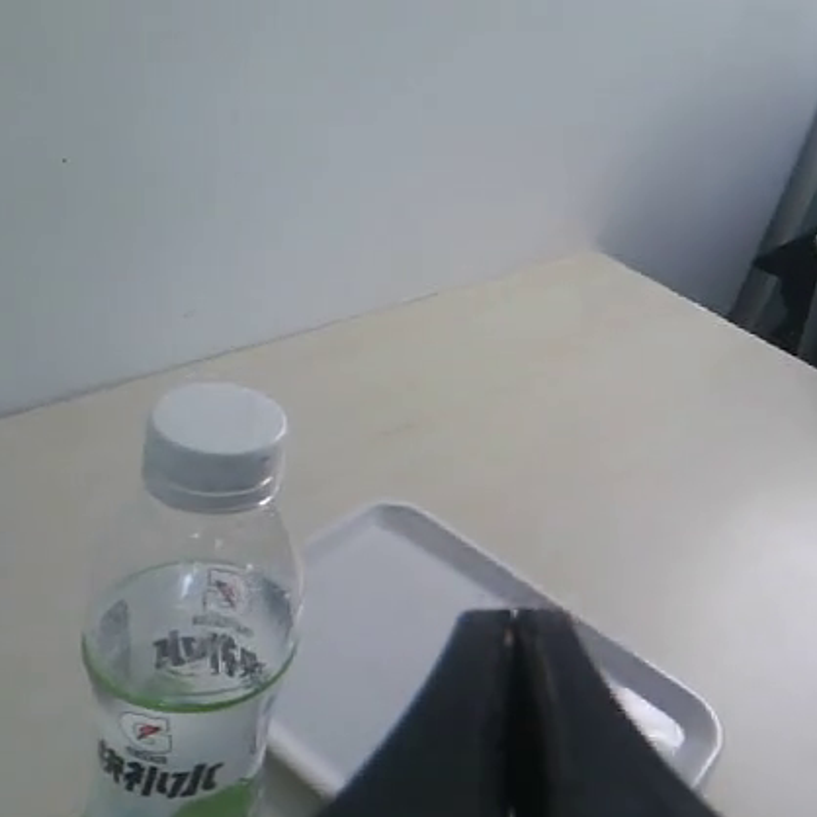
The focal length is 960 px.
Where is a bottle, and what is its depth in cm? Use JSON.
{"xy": [180, 743], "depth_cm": 31.8}
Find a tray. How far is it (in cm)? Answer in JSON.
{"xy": [382, 626], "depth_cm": 54.1}
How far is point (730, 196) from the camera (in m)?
1.308
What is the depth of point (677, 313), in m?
1.007
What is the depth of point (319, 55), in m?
0.647
